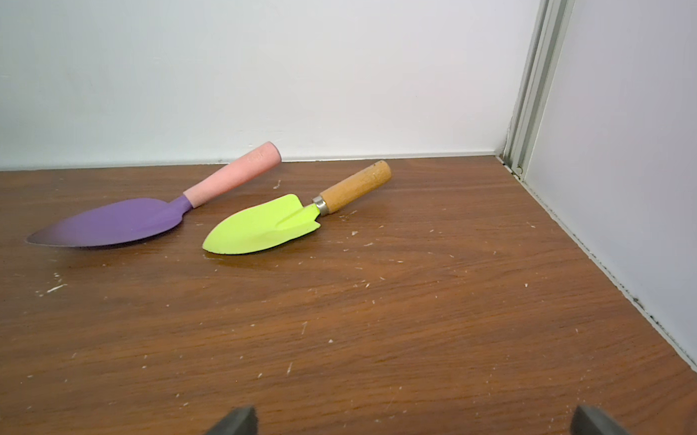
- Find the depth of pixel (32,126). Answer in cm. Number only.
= 45.4
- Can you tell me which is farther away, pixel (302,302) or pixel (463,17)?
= pixel (463,17)
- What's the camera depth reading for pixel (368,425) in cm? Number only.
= 18.5
